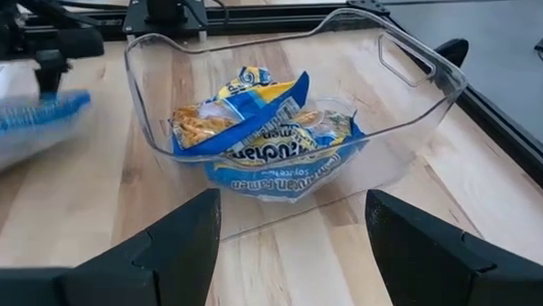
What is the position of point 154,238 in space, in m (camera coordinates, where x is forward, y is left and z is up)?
(0.071, 0.025, -0.018)

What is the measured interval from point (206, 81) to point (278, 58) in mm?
126

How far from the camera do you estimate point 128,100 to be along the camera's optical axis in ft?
1.39

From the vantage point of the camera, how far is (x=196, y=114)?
0.863 feet

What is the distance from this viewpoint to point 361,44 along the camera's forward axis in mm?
571

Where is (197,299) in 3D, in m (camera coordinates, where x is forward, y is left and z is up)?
(0.082, 0.018, -0.036)

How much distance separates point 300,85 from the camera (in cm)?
26.7

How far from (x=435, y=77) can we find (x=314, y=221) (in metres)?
0.34

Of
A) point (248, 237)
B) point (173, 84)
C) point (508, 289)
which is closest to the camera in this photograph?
point (508, 289)

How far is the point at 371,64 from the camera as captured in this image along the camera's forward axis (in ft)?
1.72

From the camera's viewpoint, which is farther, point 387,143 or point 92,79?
point 92,79

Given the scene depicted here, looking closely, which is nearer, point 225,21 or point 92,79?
point 92,79

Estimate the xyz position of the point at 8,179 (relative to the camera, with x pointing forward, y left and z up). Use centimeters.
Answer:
(31.9, 25.7, -2.6)

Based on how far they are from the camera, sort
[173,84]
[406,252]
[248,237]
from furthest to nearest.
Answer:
[173,84] > [248,237] > [406,252]

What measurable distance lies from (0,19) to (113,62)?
0.24 meters

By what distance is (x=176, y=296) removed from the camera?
67 millimetres

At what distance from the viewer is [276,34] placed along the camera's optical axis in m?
0.58

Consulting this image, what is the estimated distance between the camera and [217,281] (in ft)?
0.84

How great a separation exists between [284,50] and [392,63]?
0.17 meters

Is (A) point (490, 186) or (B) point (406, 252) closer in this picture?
(B) point (406, 252)

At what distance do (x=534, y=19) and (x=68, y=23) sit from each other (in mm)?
4556

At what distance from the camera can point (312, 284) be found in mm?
259

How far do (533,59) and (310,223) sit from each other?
356.1 cm
